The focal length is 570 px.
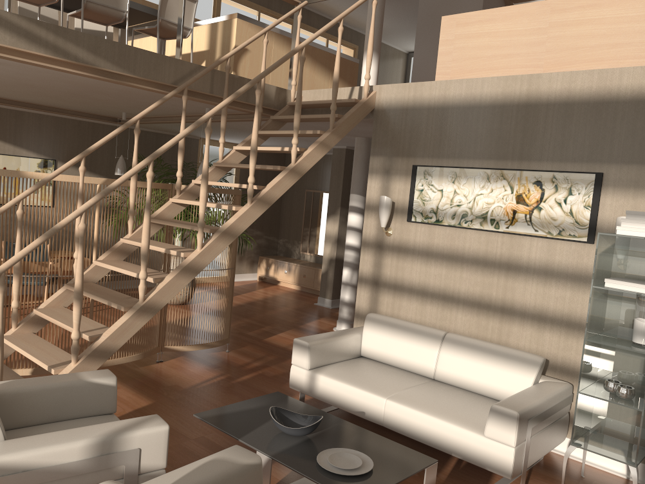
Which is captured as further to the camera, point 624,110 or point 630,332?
point 624,110

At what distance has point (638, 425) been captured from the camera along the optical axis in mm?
3501

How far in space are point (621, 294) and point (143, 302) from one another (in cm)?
302

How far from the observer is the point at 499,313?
4390mm

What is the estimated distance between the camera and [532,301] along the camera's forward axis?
166 inches

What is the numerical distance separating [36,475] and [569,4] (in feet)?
14.6

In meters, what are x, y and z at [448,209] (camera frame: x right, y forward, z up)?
(1.03, 4.66, 0.27)

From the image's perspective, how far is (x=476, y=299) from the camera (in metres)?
4.52

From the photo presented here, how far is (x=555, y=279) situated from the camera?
4.11 m

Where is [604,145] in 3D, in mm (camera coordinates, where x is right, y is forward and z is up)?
(1920, 3890, 656)

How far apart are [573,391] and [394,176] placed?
2.22 meters

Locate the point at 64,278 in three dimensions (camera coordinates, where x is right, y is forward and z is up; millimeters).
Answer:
(-3300, 7290, -464)

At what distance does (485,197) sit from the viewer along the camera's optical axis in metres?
4.45

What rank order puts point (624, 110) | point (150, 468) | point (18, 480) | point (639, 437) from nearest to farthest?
point (18, 480)
point (150, 468)
point (639, 437)
point (624, 110)

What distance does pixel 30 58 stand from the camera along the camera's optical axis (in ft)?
13.2

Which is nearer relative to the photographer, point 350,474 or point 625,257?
point 350,474

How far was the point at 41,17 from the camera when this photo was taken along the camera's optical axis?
6.15m

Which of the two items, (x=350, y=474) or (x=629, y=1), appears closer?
(x=350, y=474)

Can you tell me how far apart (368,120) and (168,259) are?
7.39ft

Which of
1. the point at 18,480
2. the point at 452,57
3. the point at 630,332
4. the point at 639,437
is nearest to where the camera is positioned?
the point at 18,480

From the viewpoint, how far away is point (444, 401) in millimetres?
3741

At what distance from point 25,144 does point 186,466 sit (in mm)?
6384

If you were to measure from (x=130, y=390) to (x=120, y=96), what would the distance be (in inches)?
120
